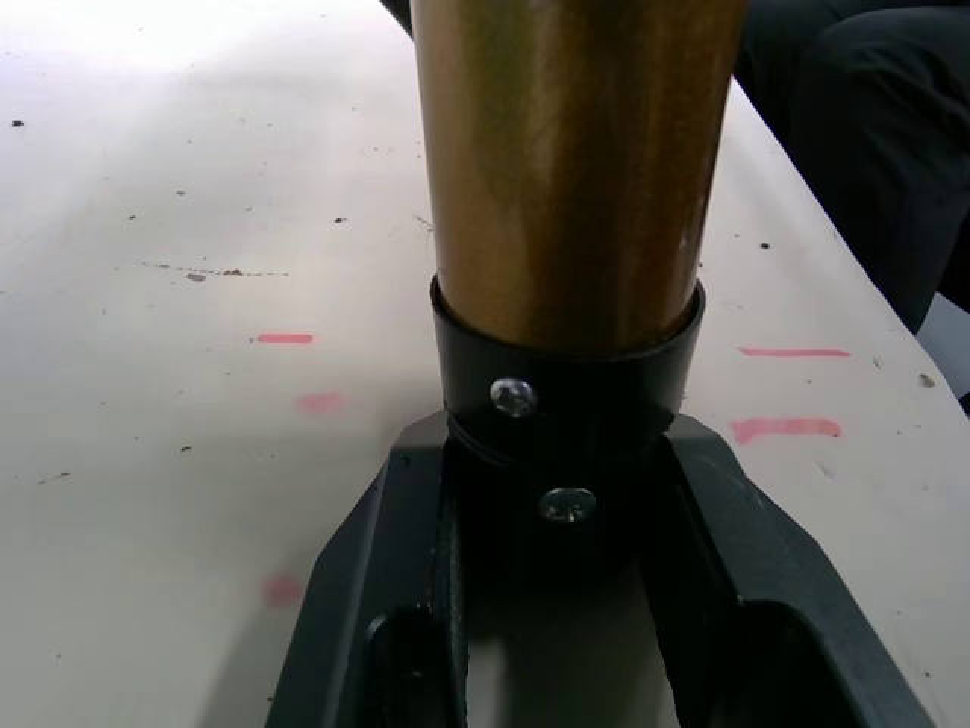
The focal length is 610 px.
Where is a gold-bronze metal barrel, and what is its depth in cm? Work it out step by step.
Position in the image: (567, 251)
Opposite edges: (431, 177), (711, 177)
Apparent size = 711 - 431 = 280 px
Actual size ≈ 2.7 cm
Depth = focal length * actual size / apparent size = 610 * 2.7 / 280 = 5.9 cm
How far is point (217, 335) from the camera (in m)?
0.121
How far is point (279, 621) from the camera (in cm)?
8.1
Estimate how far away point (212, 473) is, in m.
0.097
